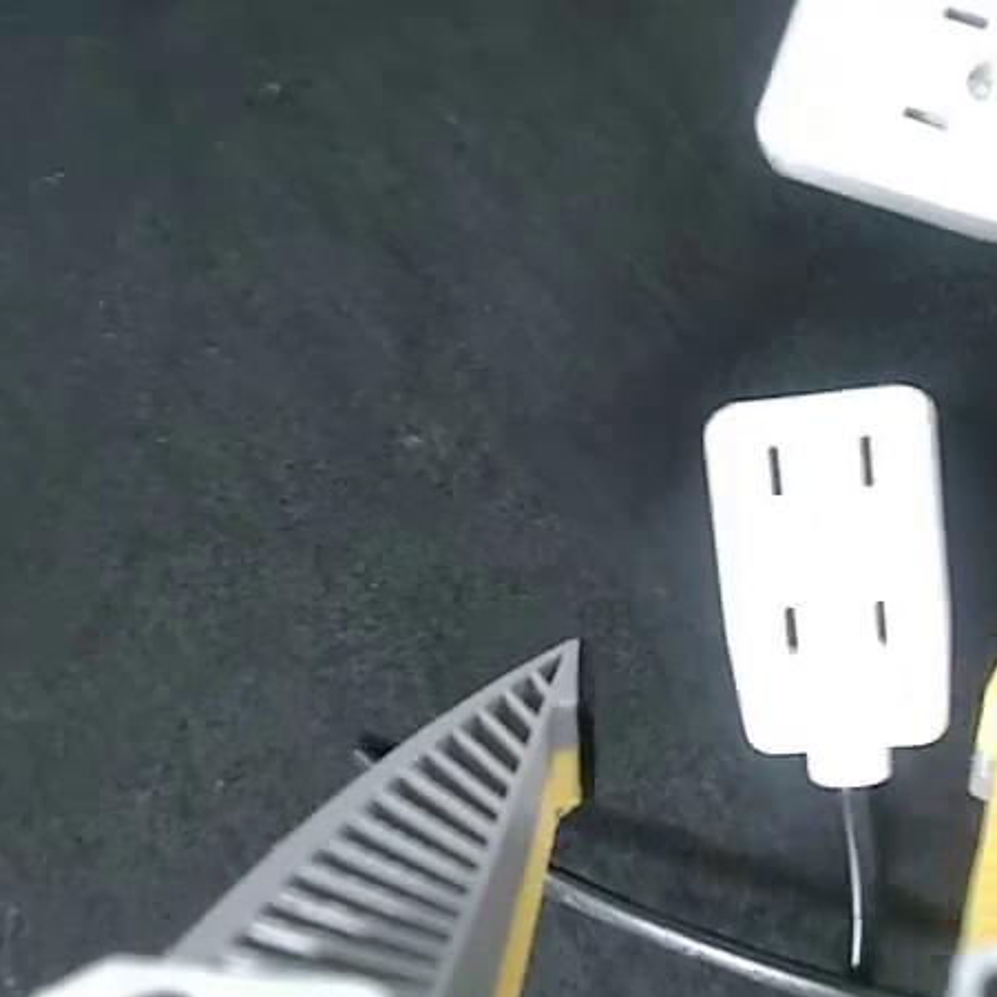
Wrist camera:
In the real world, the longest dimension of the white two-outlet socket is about 48 mm.
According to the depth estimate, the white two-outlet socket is 124 mm from the camera.
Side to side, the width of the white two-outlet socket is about 28 mm.
